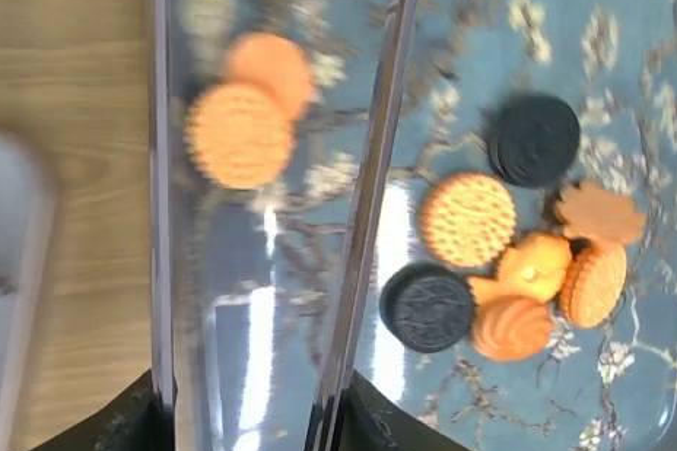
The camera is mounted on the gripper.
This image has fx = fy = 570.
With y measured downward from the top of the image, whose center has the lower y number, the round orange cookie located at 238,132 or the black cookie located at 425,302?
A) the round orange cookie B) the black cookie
A) the round orange cookie
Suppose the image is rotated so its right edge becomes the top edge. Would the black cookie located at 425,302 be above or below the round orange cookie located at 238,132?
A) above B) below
A) above
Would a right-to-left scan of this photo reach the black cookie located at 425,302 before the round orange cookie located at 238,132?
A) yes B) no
A) yes
